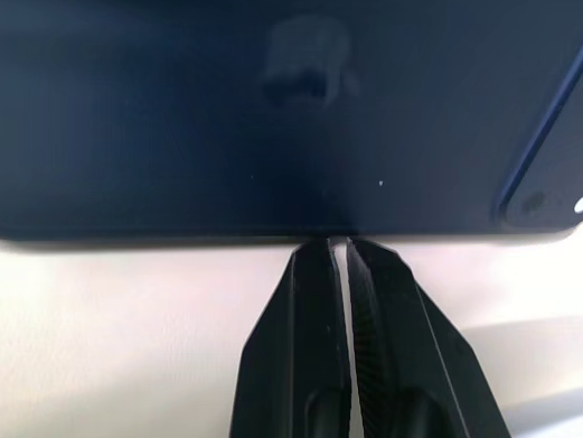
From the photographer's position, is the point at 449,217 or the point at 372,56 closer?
the point at 372,56

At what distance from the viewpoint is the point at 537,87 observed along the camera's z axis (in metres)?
0.090

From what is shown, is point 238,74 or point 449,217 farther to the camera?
point 449,217

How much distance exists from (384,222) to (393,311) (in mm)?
36

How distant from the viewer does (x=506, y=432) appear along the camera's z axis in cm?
5.5

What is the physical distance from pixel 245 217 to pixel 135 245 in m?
0.025

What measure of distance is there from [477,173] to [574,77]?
27 mm

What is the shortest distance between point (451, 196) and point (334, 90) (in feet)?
0.135

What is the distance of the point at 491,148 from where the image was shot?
9.6 cm

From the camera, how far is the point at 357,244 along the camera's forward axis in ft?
0.272

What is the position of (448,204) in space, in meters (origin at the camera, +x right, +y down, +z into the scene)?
(0.036, -0.003, 0.102)

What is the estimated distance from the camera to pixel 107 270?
92 millimetres

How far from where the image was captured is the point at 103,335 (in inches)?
3.55

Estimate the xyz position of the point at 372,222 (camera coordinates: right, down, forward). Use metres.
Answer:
(0.018, 0.001, 0.098)

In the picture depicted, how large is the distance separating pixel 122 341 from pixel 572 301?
0.126 m

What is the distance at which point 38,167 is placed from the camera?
0.076 meters

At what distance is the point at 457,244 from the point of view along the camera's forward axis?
116 mm

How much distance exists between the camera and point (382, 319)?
6.5 centimetres

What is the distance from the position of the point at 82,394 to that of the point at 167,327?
2.1 cm

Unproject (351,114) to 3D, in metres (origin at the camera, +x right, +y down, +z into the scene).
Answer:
(0.011, -0.019, 0.081)
